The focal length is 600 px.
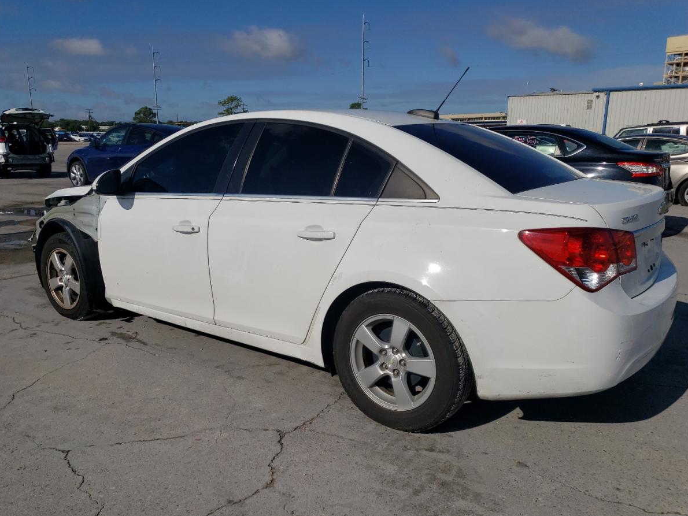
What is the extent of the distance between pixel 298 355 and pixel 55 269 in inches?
105

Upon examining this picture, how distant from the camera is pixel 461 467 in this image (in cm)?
282

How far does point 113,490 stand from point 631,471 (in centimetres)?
236

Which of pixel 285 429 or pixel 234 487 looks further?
pixel 285 429

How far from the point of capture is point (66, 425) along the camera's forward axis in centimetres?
321

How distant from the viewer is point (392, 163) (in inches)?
125

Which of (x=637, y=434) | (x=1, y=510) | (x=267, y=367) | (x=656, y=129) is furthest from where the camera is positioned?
(x=656, y=129)

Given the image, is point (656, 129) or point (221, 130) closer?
point (221, 130)

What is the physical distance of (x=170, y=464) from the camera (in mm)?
2832

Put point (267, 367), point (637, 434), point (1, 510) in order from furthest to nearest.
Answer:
point (267, 367)
point (637, 434)
point (1, 510)

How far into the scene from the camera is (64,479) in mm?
2712

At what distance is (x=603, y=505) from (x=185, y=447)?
1.94 m

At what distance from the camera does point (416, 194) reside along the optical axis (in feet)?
9.99

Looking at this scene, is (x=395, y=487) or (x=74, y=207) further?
(x=74, y=207)

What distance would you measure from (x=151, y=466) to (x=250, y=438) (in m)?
0.50

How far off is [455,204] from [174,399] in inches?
78.1

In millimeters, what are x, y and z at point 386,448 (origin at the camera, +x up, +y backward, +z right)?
(-951, -2989, 212)

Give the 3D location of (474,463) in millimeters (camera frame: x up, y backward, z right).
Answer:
(-980, -2850, 624)

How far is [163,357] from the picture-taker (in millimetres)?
4163

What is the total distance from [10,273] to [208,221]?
4.16 metres

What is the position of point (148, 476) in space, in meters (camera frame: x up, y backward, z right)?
(-1.01, -2.74, -0.90)

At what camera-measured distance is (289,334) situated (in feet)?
11.3

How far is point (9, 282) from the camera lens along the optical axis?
20.6 feet
